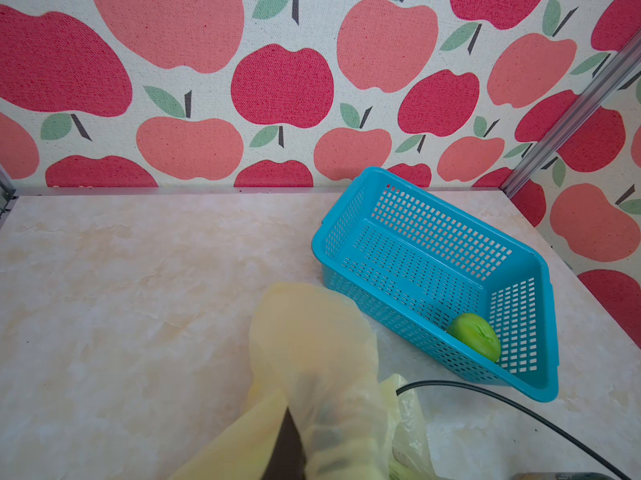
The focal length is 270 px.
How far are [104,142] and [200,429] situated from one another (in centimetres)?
46.2

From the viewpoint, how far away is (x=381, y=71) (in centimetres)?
50.0

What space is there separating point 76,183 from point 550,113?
3.479 ft

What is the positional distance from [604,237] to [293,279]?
727 mm

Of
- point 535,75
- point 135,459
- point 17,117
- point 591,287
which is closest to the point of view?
point 135,459

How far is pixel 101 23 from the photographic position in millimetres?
345

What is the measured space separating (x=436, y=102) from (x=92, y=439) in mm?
749

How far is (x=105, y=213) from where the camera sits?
459 mm

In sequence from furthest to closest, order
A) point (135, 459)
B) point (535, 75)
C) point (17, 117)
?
point (535, 75), point (17, 117), point (135, 459)

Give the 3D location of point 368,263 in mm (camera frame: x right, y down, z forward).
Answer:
(91, 42, 526)

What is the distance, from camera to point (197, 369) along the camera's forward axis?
35.5 cm

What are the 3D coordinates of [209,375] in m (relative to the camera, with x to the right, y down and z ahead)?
(-0.148, 0.168, 0.355)

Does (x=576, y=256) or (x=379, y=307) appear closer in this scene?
(x=379, y=307)

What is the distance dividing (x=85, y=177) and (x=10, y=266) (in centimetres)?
18.9

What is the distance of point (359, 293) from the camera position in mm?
428

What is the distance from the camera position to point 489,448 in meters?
0.386

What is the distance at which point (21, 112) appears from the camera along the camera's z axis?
1.280 feet

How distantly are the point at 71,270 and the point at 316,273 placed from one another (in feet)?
1.247

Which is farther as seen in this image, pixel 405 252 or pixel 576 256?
pixel 576 256

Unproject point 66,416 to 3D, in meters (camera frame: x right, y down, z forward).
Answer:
(-0.289, 0.188, 0.297)

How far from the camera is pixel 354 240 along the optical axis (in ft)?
1.814

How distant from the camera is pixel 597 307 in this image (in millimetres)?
599

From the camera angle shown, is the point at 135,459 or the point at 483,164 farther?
the point at 483,164
